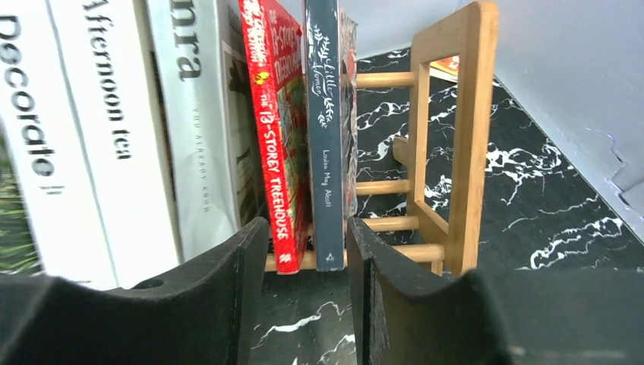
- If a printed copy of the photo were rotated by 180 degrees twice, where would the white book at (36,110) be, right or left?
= left
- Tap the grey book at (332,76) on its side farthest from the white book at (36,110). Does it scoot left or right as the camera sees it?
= left
